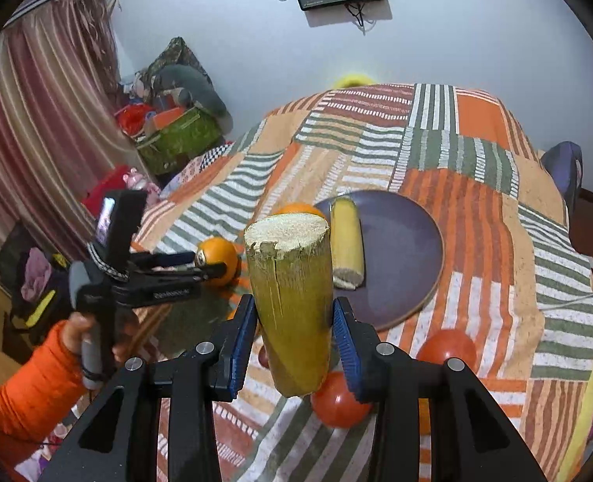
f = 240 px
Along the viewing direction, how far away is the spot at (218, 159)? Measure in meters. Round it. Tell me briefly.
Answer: Estimated at 0.54 meters.
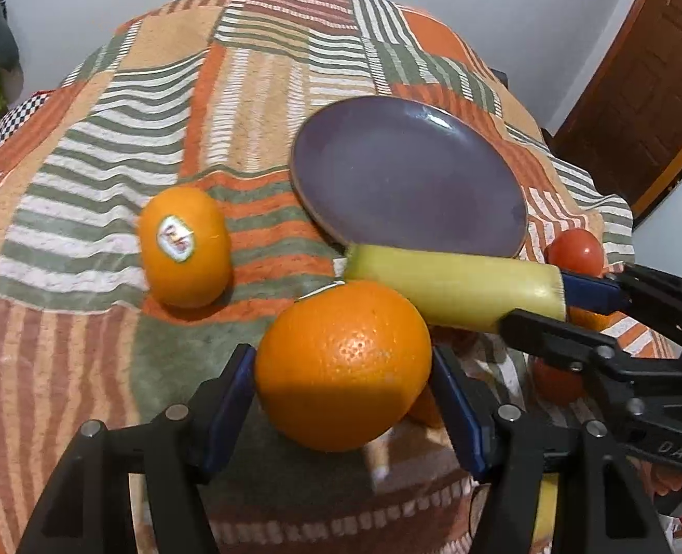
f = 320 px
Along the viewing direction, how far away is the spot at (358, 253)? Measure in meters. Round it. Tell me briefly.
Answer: Estimated at 0.15 meters.
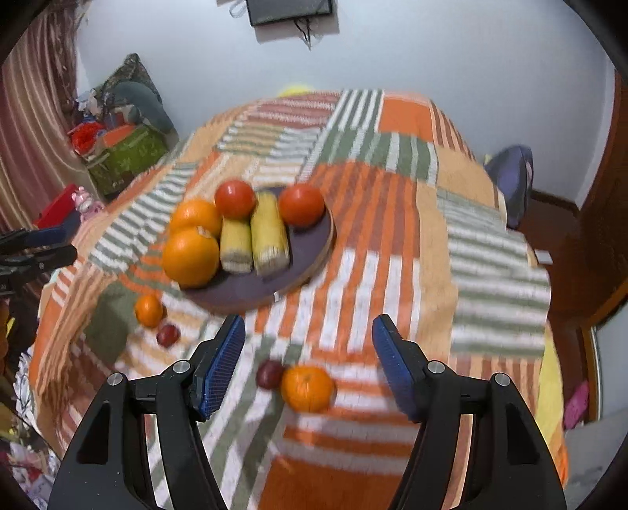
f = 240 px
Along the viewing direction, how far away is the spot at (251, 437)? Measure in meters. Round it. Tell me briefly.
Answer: Estimated at 0.13 meters.
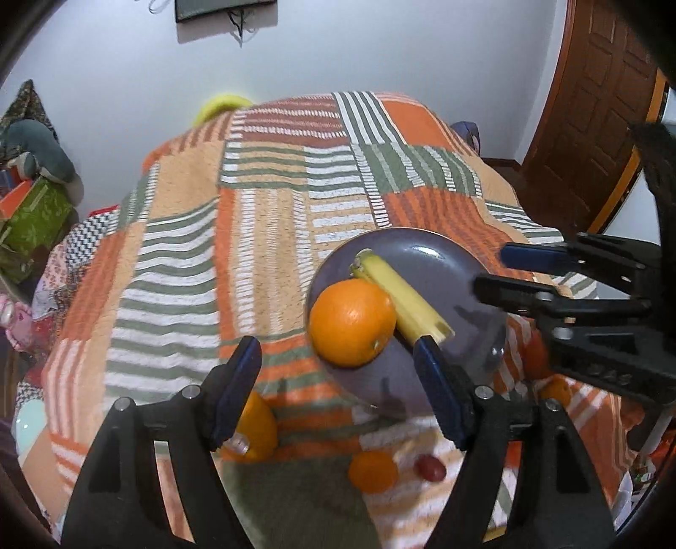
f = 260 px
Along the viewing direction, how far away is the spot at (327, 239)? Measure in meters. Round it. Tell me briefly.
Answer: Estimated at 0.30 meters.
